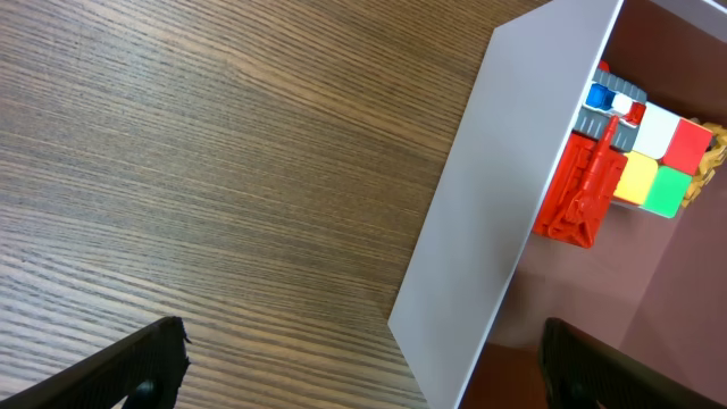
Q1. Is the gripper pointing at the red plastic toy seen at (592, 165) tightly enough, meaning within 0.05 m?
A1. No

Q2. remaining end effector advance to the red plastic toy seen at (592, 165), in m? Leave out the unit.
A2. 0.082

